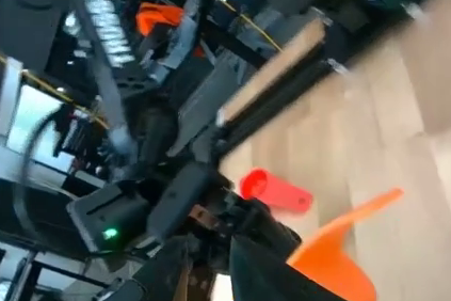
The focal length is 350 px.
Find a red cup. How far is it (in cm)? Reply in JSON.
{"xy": [262, 186], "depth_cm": 53.0}
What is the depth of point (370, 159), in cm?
39.6
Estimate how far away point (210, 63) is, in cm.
360.4
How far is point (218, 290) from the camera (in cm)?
56.5
